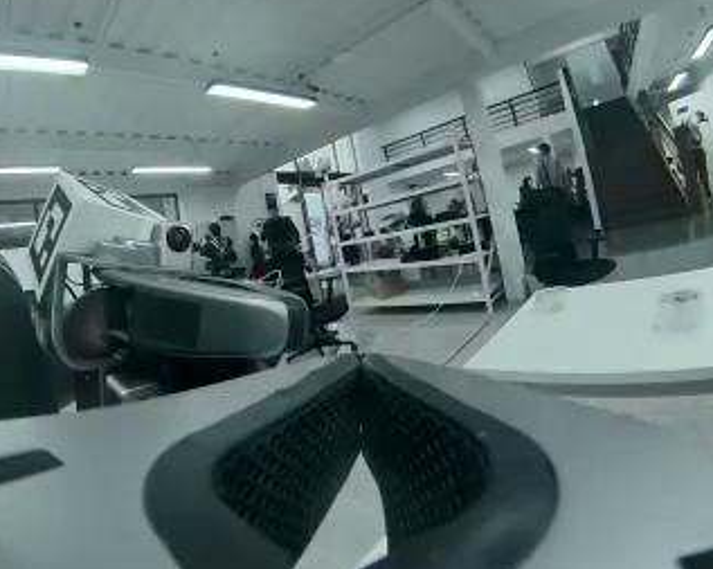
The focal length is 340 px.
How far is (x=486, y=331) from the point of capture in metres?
2.061

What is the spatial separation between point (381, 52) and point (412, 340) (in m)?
1.947

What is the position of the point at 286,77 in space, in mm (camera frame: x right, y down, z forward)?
(-516, -1420, 2042)

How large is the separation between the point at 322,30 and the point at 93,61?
1.263m

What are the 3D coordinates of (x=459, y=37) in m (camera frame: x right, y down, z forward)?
(0.711, -1.638, 1.805)

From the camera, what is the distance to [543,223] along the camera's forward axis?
188.0 cm

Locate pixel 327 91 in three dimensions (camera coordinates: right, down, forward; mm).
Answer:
(-254, -1528, 2394)

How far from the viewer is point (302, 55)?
1772 millimetres

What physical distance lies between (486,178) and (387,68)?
1143 mm

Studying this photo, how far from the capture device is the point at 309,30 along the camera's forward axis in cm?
150.7

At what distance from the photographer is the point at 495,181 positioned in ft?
7.664

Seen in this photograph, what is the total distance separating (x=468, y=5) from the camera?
4.746ft

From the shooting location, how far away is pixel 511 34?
6.025 ft

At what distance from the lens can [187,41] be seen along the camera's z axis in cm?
138.1

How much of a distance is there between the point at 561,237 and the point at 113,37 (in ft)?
9.018

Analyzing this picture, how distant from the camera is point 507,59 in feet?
6.434
